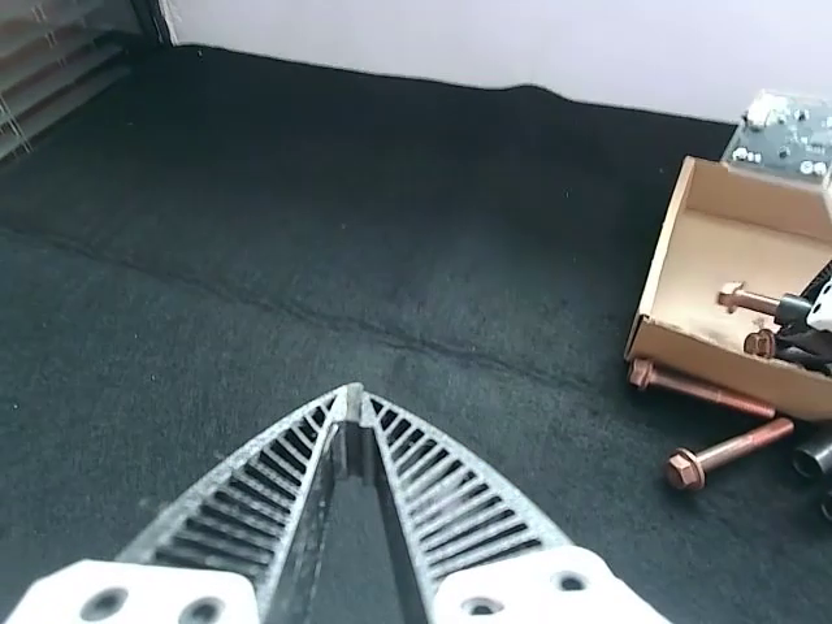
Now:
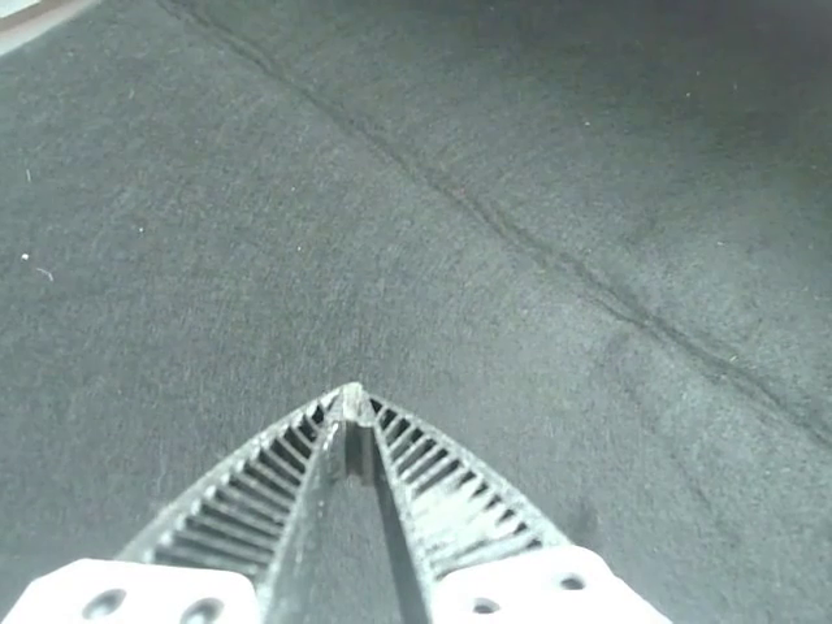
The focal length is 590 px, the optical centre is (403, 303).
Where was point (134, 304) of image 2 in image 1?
[29, 463]
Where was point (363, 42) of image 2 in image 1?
[160, 213]
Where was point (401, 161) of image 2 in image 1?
[215, 291]
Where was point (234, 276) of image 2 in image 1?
[106, 414]
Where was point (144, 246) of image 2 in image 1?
[24, 417]
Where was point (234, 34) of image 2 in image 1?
[52, 235]
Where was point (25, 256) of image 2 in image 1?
out of view
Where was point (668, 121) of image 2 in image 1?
[395, 210]
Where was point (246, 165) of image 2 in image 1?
[91, 330]
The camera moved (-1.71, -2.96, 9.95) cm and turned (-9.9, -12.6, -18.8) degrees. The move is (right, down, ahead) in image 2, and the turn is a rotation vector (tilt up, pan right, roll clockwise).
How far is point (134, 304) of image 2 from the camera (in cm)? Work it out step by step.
Same point in image 1: (29, 463)
Lens distortion: small
With the camera's turn undone = (29, 463) rotated by (9.9, 12.6, 18.8) degrees = (182, 255)
Parallax in y = 255 − 304 = -49 px
Pixels from centre = 255 − 303 = -48 px
Depth = (focal length × move down − pixels from centre × move ahead) / parallax = (590 × (-2.96) − (-48) × 9.95) / (-49) = (-1746.4 − (-477.6)) / (-49) = -1268.8 / (-49) = 25.9 cm
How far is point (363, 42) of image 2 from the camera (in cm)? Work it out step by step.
Same point in image 1: (160, 213)
Lens distortion: small
With the camera's turn undone = (160, 213) rotated by (9.9, 12.6, 18.8) degrees = (348, 61)
Parallax in y = 61 − 42 = 19 px
Pixels from centre = 61 − 303 = -242 px
Depth = (focal length × move down − pixels from centre × move ahead) / parallax = (590 × (-2.96) − (-242) × 9.95) / 19 = (-1746.4 − (-2407.9)) / 19 = 661.5 / 19 = 34.8 cm
